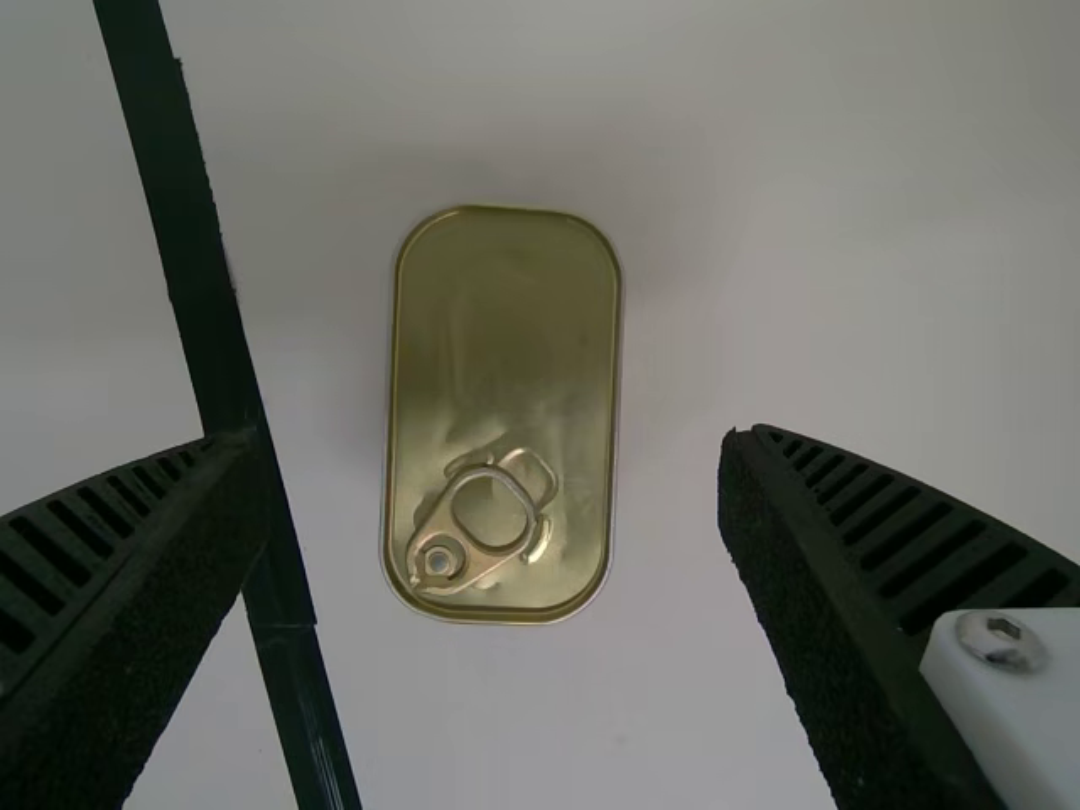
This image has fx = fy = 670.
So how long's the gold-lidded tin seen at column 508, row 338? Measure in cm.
10.1 centimeters.
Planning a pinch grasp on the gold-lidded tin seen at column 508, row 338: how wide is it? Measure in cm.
5.5 centimeters.
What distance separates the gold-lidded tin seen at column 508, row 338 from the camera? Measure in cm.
16.1 centimeters.
